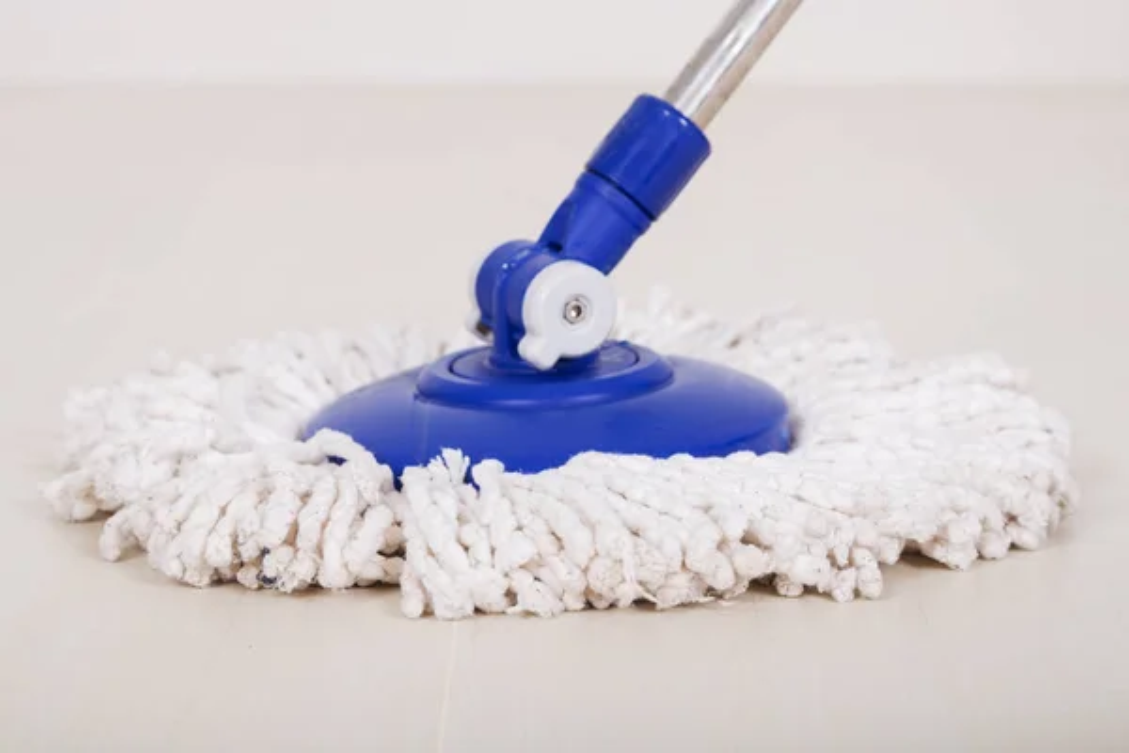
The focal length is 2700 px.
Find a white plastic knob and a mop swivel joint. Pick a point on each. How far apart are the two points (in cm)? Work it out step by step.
White plastic knob: pixel (565, 313), depth ≈ 87.0 cm
Mop swivel joint: pixel (586, 243), depth ≈ 88.5 cm
Difference in the image plane ≈ 2.4 cm
Depth difference = 88.5 − 87.0 = 1.5 cm
Distance = √(difference in the image plane² + depth difference²) = √(2.4² + 1.5²) = 2.8 cm
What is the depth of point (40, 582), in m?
0.841
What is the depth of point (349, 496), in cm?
81.6
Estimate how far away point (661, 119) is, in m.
0.885
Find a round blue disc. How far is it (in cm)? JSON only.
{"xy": [563, 411], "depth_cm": 86.0}
